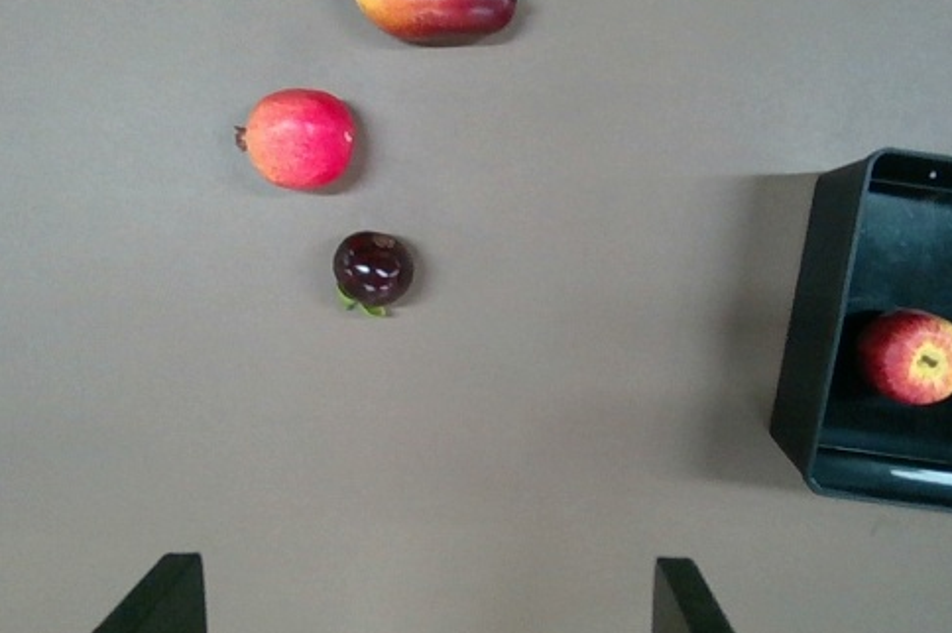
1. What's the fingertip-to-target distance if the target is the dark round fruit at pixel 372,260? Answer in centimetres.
42.0 cm
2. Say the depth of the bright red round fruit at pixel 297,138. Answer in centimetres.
54.1 cm
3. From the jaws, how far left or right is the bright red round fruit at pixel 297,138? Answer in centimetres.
11.7 cm to the left
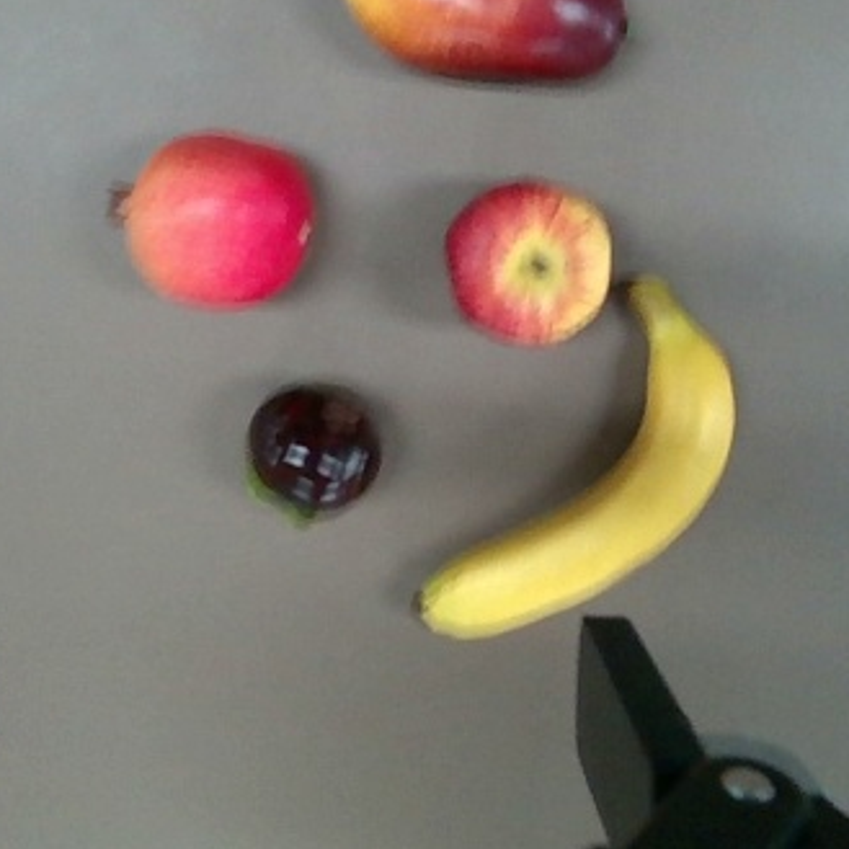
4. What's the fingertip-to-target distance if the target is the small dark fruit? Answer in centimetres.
27.1 cm
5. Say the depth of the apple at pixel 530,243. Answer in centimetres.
40.6 cm
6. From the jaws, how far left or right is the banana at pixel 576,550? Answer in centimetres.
11.4 cm to the right
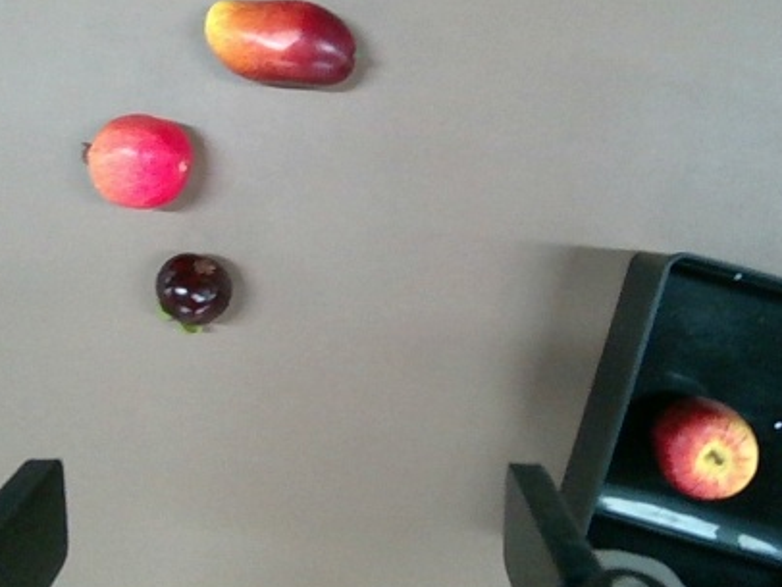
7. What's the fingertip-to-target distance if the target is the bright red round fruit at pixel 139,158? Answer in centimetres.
44.0 cm
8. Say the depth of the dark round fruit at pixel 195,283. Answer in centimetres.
58.9 cm
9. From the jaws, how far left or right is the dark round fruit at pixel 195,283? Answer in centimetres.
9.8 cm to the left
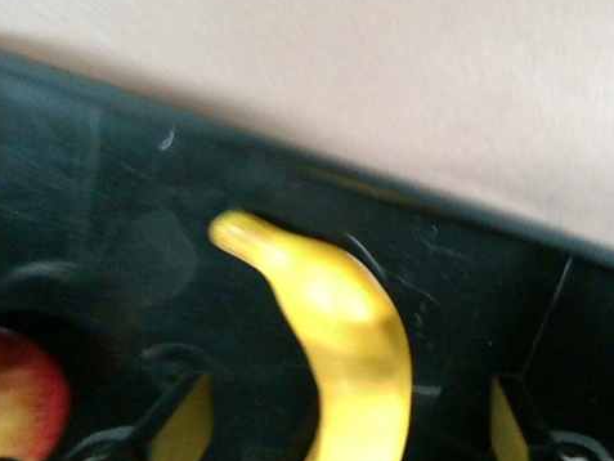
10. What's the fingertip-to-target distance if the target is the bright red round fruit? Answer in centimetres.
11.8 cm
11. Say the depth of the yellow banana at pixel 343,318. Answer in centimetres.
18.0 cm
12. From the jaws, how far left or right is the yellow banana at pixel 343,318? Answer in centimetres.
0.4 cm to the left
